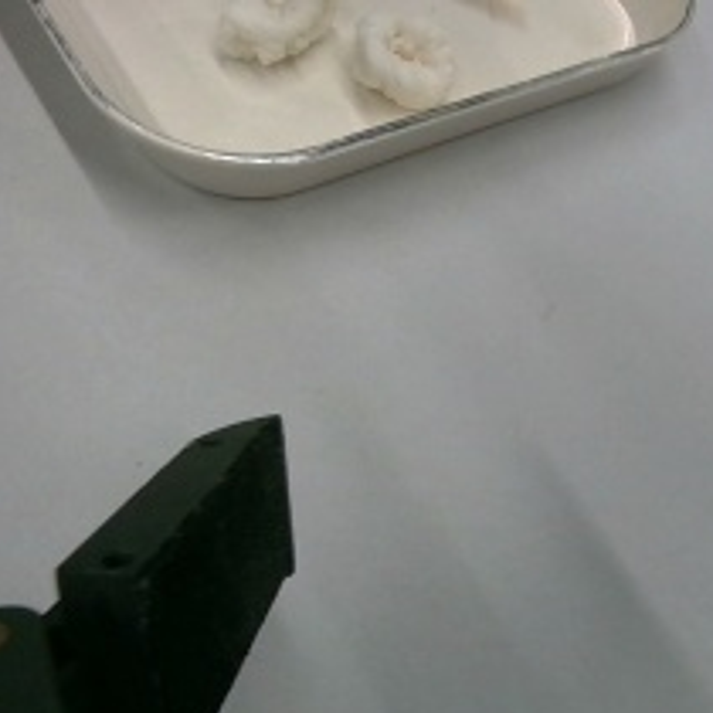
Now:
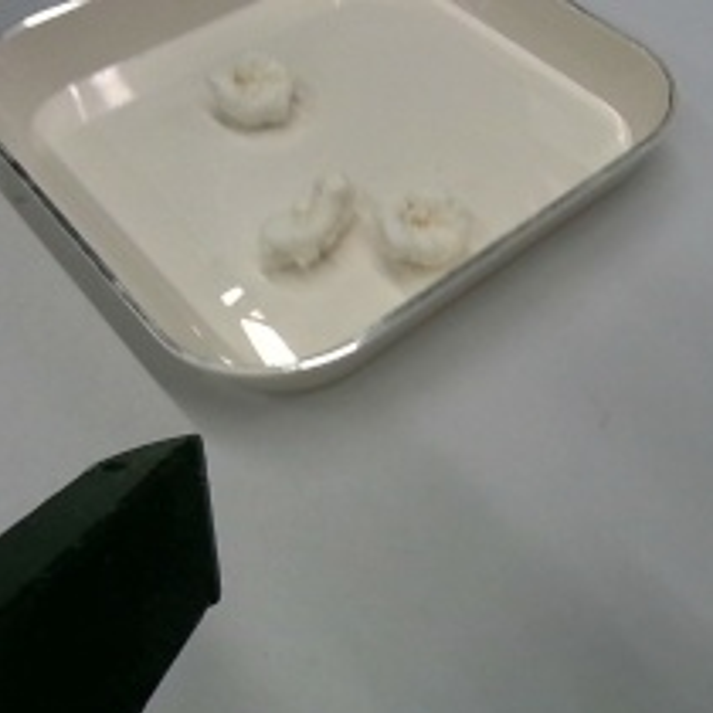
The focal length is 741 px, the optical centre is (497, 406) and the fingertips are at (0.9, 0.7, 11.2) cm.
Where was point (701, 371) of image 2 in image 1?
[653, 289]
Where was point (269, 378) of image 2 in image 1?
[201, 161]
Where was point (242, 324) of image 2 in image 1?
[177, 100]
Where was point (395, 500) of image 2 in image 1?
[314, 336]
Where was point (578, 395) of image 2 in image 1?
[529, 280]
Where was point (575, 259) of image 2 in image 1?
[554, 144]
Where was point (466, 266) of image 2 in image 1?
[446, 106]
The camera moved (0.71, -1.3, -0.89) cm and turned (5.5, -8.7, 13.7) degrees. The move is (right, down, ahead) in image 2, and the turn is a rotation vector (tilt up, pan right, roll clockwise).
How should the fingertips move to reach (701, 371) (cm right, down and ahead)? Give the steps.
Same point in image 1: (653, 289)
Lens distortion: small
Corrected for the turn = (653, 289) rotated by (-5.5, 8.7, -13.7) degrees = (746, 309)
Parallax in y = 309 - 371 = -62 px
Pixels from centre = 309 - 406 = -97 px
Depth = (focal length * move down - pixels from centre * move ahead) / parallax = (741 * (-1.3) - (-97) * (-0.89)) / (-62) = (-963.3 - 86.33) / (-62) = -1049.63 / (-62) = 16.9 cm
Right of the camera = (x - centre x) * depth / focal length = (701 - 497) * 16.9 / 741 = 4.7 cm
Down from the camera = (y - centre y) * depth / focal length = (371 - 406) * 16.9 / 741 = -0.8 cm
From the fingertips = (right, down, depth) - fingertips = (4.7, -0.8, 16.9) - (0.9, 0.7, 11.2) = (3.8, -1.5, 5.7) cm
Between the fingers? no
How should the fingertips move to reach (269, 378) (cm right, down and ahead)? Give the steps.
Same point in image 1: (201, 161)
Lens distortion: small
Corrected for the turn = (201, 161) rotated by (-5.5, 8.7, -13.7) degrees = (292, 305)
Parallax in y = 305 - 378 = -73 px
Pixels from centre = 305 - 406 = -101 px
Depth = (focal length * move down - pixels from centre * move ahead) / parallax = (741 * (-1.3) - (-101) * (-0.89)) / (-73) = (-963.3 - 89.89) / (-73) = -1053.19 / (-73) = 14.4 cm
Right of the camera = (x - centre x) * depth / focal length = (269 - 497) * 14.4 / 741 = -4.4 cm
Down from the camera = (y - centre y) * depth / focal length = (378 - 406) * 14.4 / 741 = -0.5 cm
From the fingertips = (right, down, depth) - fingertips = (-4.4, -0.5, 14.4) - (0.9, 0.7, 11.2) = (-5.3, -1.2, 3.2) cm
Between the fingers? no
